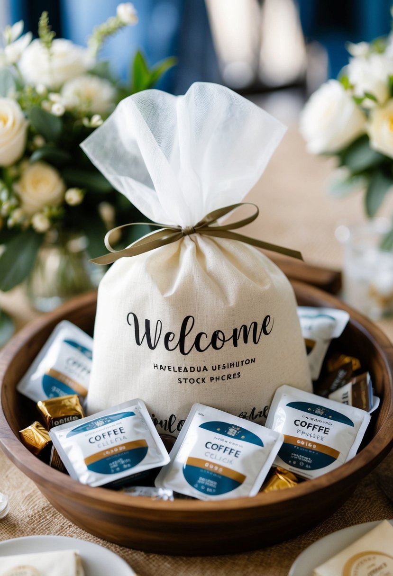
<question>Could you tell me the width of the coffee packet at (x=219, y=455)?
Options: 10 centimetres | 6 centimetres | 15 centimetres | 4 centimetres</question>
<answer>6 centimetres</answer>
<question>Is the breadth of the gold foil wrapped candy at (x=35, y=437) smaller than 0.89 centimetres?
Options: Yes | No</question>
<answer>No</answer>
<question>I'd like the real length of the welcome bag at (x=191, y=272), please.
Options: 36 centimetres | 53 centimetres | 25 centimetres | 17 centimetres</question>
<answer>25 centimetres</answer>
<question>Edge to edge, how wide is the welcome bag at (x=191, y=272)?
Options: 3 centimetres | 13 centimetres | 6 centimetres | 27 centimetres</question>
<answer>13 centimetres</answer>
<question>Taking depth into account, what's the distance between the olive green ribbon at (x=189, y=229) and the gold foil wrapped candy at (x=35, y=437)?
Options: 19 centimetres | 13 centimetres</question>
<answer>19 centimetres</answer>
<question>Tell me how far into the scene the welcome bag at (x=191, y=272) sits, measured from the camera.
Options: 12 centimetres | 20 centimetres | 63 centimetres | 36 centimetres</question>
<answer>63 centimetres</answer>
